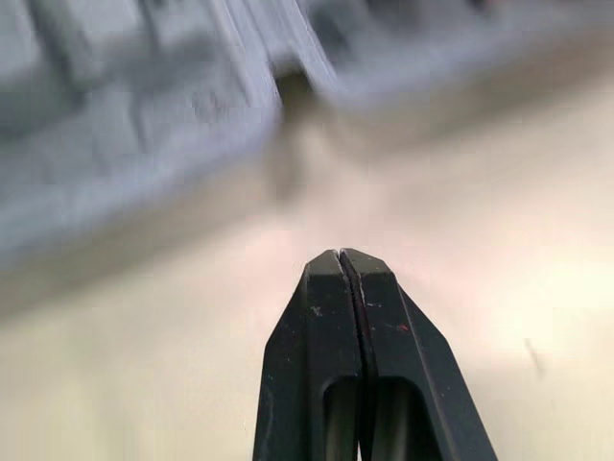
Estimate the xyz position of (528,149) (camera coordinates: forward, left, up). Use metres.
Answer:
(0.106, -0.064, 0.024)

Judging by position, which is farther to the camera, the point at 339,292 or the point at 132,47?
the point at 132,47

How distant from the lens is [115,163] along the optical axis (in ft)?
0.322

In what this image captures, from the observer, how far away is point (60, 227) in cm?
10.0

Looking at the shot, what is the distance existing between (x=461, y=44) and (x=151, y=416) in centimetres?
13.4

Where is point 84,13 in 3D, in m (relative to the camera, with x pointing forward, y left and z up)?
(0.101, 0.061, 0.060)

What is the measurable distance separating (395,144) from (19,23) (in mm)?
107

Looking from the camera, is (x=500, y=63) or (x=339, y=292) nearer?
(x=339, y=292)

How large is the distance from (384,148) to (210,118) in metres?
0.049

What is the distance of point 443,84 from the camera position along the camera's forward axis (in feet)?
0.344

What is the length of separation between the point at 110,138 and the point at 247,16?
0.049 meters

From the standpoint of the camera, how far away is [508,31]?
3.93 inches

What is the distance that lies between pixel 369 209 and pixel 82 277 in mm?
86

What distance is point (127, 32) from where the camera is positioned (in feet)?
0.335

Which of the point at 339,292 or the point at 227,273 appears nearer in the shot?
the point at 339,292

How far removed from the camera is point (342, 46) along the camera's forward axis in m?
0.100

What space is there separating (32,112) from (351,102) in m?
0.090

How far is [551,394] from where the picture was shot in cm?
10.2

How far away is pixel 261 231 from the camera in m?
0.109

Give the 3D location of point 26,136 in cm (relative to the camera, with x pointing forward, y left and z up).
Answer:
(10.4, 7.8, 2.7)

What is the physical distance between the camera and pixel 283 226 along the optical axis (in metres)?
0.109
